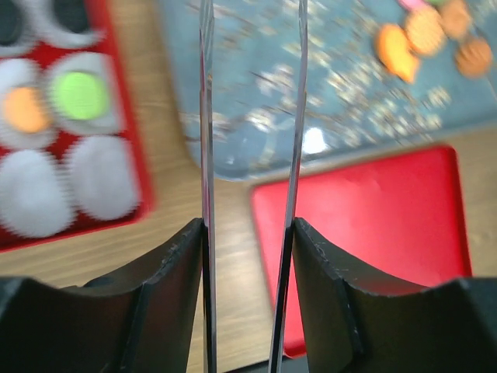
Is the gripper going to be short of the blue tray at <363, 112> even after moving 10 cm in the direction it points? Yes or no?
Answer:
Yes.
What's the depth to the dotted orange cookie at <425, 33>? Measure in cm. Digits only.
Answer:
32.6
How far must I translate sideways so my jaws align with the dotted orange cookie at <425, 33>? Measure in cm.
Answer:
right: 19.2
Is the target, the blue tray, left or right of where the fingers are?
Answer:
right
